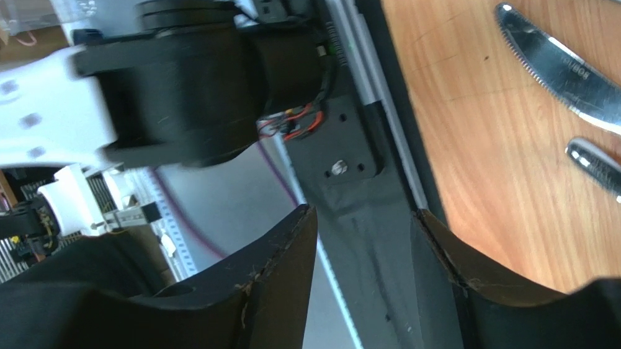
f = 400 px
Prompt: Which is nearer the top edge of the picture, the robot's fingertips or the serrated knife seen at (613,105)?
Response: the serrated knife seen at (613,105)

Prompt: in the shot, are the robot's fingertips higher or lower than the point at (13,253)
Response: higher

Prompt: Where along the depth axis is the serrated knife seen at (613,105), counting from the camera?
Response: approx. 194 mm

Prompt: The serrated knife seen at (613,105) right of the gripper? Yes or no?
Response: yes

